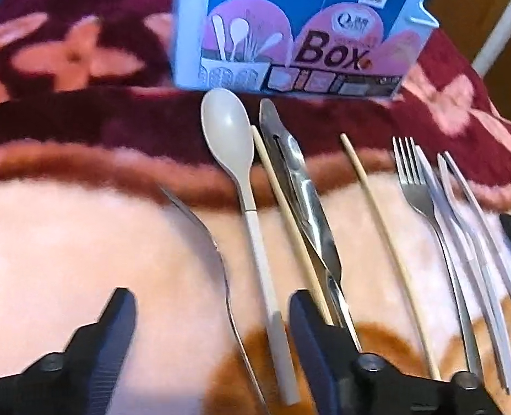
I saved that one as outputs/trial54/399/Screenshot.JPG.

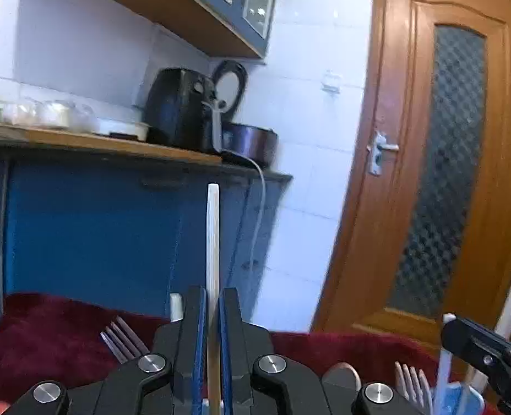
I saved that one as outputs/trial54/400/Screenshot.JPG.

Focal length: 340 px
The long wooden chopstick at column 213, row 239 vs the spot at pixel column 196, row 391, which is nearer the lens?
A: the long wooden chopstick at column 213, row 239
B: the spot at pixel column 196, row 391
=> B
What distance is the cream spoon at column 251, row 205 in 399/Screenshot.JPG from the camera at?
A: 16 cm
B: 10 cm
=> A
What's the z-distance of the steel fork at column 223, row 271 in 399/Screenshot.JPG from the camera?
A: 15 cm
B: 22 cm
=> A
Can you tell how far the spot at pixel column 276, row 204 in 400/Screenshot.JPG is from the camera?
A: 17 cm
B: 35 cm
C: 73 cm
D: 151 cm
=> D
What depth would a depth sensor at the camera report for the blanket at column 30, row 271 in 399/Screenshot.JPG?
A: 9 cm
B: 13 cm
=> B
